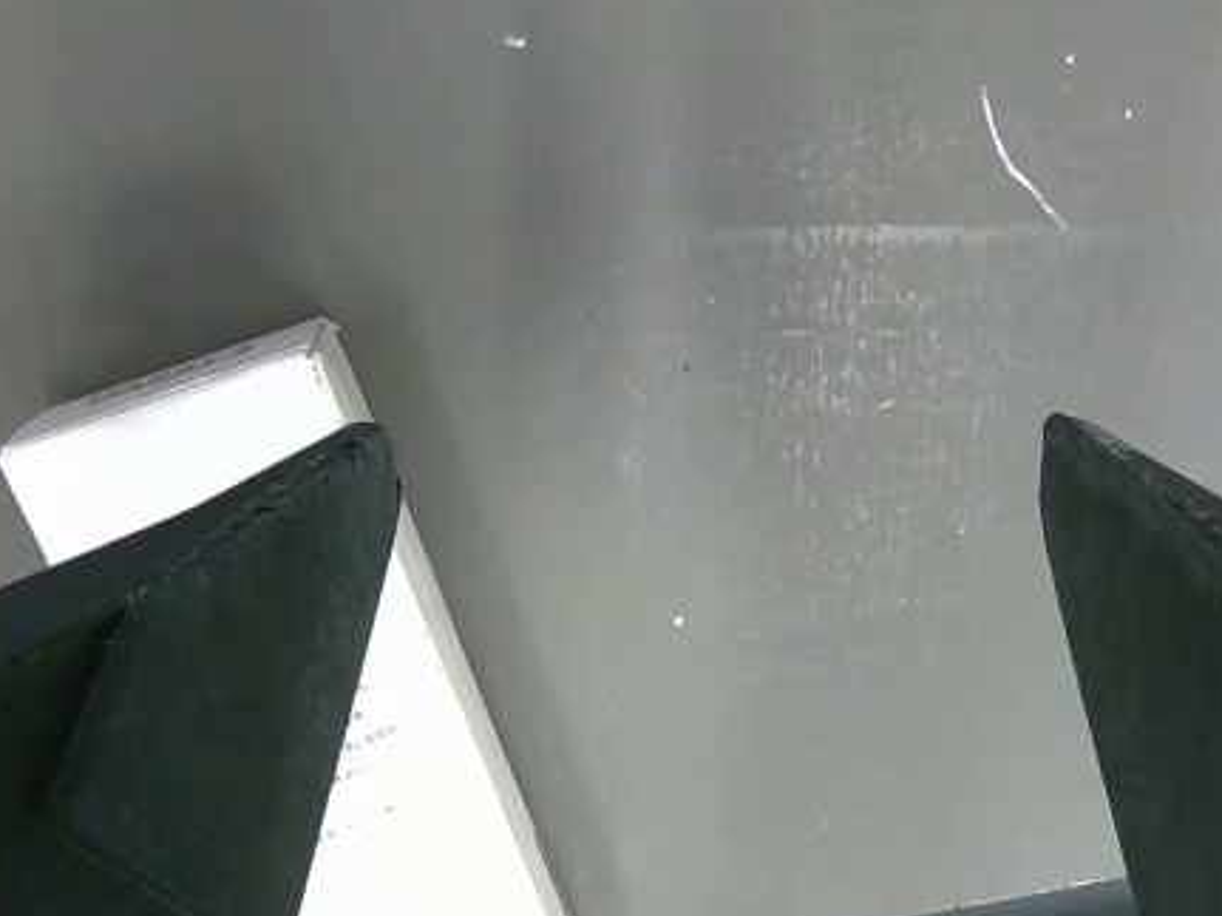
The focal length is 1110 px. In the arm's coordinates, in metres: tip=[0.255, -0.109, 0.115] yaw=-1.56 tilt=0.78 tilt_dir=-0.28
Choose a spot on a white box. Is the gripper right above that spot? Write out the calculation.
White box: pixel (429, 886)
Where the gripper would land: (597, 337)
Error right in the picture ≈ -0.041 m
Error up in the picture ≈ -0.105 m
Picture right, in the arm's axes = (cos(yaw), sin(yaw)) = (cos(-1.56), sin(-1.56)) = (0.011, -1.000)
Picture up, in the arm's axes = (-sin(yaw), cos(yaw)) = (1.000, 0.011)
Move = error right × picture right + error up × picture up = -0.041 × (0.011, -1.000) + (-0.105) × (1.000, 0.011) = (-0.105, 0.040) m
Goal = tip + move = (0.255, -0.109) + (-0.105, 0.040) = (0.150, -0.069) m
Distance to move = √((-0.105)² + 0.040²) = 0.112 m
Lined up (within 0.02 m)? 0.112 ≥ 0.02, so no
